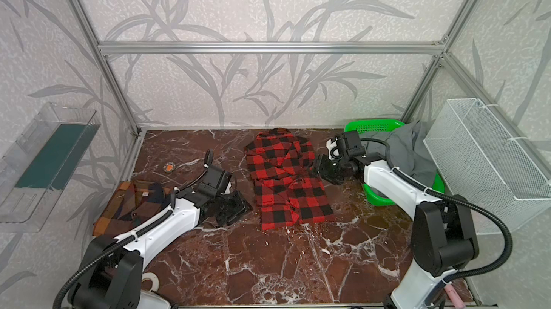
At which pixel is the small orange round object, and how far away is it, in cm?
(168, 167), 110.9 cm
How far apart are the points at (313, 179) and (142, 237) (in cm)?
69.7
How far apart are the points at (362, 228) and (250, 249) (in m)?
0.389
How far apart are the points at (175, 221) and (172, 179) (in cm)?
55.6
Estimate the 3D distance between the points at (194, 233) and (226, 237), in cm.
11.1
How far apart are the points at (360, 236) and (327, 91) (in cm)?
58.1
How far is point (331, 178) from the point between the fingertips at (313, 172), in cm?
10.3
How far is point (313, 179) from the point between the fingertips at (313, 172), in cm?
10.3
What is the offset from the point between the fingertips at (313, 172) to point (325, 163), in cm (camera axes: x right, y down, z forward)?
1.7, -3.3, -9.8
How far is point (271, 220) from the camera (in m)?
0.926
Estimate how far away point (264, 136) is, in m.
1.186
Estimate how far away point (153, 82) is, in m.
1.100
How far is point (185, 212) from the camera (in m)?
0.577
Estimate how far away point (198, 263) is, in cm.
87.2
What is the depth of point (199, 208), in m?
0.609
